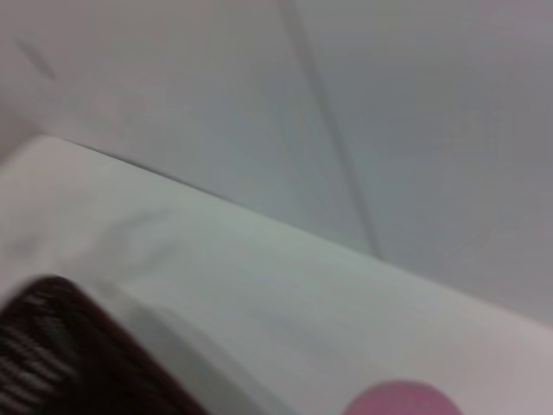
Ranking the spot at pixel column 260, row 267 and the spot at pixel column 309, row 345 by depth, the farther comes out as the spot at pixel column 260, row 267.
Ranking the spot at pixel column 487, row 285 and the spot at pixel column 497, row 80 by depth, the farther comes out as the spot at pixel column 487, row 285.
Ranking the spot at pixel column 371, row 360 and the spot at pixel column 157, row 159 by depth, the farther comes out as the spot at pixel column 157, row 159.
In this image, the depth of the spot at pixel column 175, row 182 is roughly 61.3 centimetres.
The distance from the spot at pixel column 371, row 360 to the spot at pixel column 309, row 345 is 5.3 centimetres.
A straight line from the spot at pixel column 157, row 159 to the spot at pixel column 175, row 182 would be 5.0 centimetres long.
